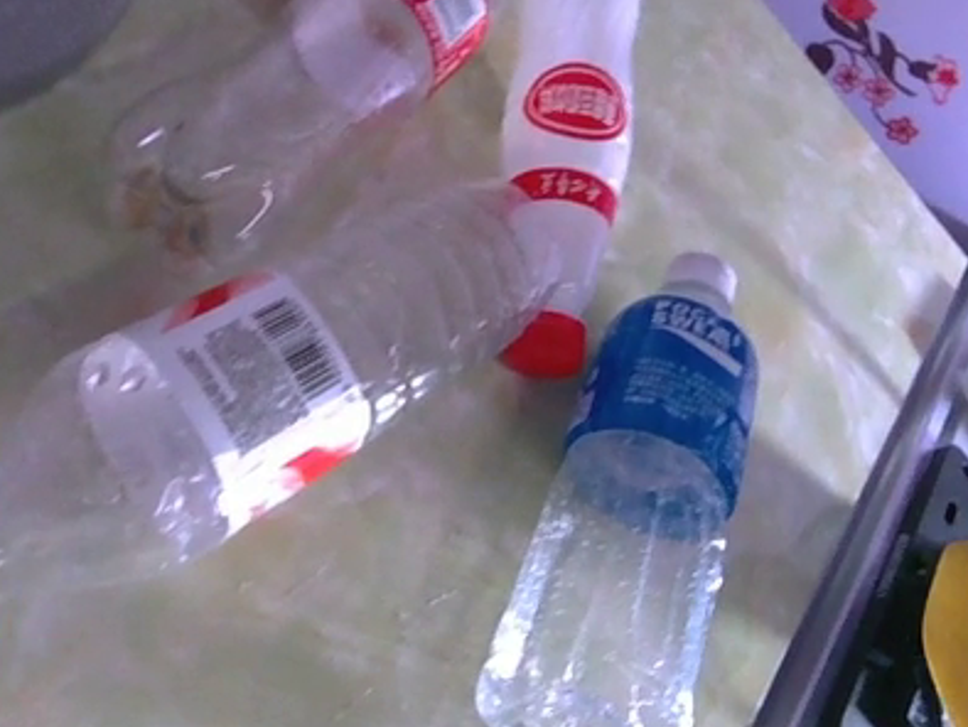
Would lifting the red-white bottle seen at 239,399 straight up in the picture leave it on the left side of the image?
yes

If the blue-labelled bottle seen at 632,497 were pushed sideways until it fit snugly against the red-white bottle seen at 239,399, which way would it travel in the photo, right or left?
left

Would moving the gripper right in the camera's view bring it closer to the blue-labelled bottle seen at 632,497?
yes

